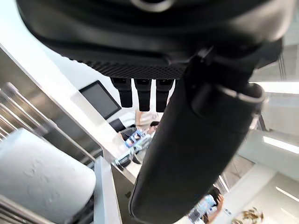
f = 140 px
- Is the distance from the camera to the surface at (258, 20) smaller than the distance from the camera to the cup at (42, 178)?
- yes
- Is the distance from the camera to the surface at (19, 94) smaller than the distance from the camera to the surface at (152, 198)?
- no
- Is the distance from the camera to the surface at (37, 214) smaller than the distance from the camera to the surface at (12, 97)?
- yes
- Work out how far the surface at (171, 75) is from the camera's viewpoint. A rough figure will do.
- 77 millimetres
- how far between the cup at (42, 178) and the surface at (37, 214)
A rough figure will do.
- 37 millimetres
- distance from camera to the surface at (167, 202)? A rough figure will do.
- 83 millimetres
